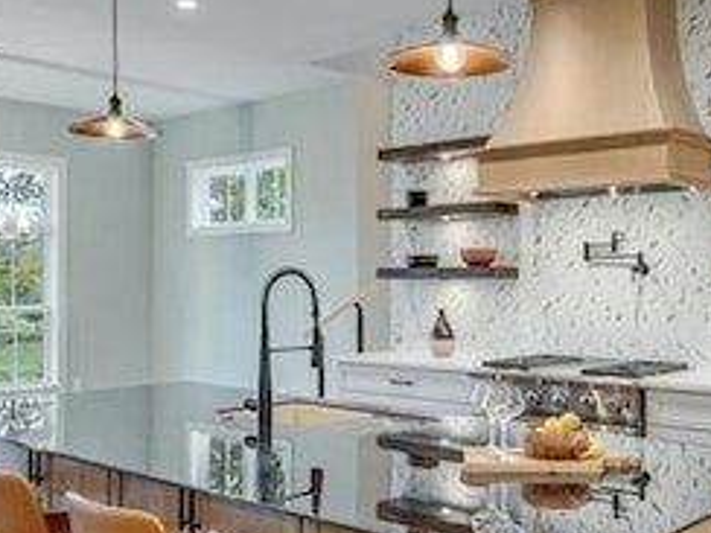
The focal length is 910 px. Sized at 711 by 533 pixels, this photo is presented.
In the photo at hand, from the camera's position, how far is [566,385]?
418cm

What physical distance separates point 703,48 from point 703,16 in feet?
0.53

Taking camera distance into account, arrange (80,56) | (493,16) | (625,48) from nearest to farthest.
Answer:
1. (625,48)
2. (493,16)
3. (80,56)

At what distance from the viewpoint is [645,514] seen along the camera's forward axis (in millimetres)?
1861

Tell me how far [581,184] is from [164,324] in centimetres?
588

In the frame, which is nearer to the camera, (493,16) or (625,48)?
(625,48)

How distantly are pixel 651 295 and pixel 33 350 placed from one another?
610 centimetres

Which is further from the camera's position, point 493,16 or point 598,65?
point 493,16

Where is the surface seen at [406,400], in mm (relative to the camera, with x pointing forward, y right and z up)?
(5277, 310, -775)

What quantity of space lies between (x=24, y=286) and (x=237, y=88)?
276cm

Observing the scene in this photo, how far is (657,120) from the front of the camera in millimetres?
4044

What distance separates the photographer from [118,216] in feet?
30.3

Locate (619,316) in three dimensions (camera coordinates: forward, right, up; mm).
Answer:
(4821, 1430, -267)

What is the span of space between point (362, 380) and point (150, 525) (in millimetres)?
3413

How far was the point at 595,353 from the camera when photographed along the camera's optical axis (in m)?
4.90

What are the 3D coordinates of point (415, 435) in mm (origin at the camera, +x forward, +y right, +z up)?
(2824, 193, -523)

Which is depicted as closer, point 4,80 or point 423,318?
point 423,318

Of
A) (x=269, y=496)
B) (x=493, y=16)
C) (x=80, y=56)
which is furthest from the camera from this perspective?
(x=80, y=56)

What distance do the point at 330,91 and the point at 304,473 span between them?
578 cm

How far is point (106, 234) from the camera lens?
360 inches

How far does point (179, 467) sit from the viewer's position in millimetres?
2429

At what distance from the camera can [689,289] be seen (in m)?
4.55

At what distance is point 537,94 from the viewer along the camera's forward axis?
461cm
